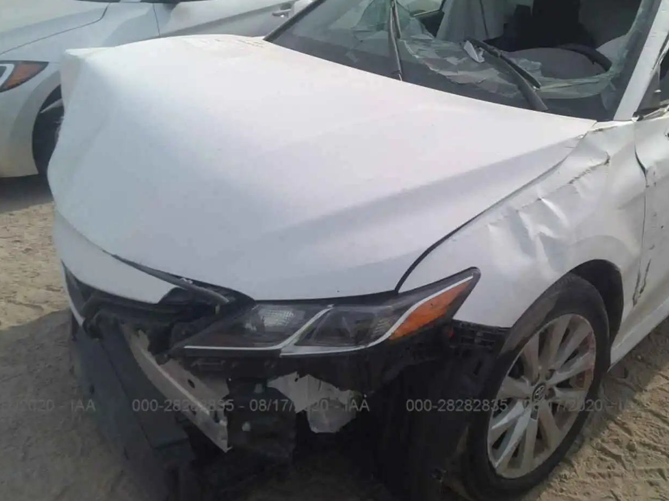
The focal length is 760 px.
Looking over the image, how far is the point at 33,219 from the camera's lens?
4.51 m

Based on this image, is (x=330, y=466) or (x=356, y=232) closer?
(x=356, y=232)

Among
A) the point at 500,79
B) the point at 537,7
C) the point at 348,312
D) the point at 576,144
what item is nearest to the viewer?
the point at 348,312

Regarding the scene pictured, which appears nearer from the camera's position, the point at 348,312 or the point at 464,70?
the point at 348,312

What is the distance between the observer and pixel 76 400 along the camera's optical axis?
9.85 ft

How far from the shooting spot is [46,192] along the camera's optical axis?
491cm

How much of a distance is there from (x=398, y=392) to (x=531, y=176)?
2.40 ft

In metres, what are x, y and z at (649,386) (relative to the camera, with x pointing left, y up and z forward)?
(-1.30, -0.56, 3.08)

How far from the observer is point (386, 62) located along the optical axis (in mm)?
2949

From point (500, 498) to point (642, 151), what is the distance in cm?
123

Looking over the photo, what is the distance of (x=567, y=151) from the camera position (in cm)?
229

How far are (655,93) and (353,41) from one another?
125 cm

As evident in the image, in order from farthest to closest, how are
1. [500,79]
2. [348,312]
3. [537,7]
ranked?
[537,7] → [500,79] → [348,312]

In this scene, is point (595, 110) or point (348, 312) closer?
point (348, 312)

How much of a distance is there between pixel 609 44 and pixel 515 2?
0.75m

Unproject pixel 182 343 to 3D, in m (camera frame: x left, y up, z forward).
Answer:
(0.37, -0.23, 1.94)

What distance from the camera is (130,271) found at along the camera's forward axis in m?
2.11

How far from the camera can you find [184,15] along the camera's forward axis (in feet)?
16.3

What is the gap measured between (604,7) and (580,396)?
171 centimetres

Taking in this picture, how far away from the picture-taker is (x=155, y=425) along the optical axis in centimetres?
212

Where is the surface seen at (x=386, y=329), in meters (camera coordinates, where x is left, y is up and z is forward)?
(-0.13, -0.20, 1.91)

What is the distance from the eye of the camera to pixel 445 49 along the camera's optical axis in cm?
301

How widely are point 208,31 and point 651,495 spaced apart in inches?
156
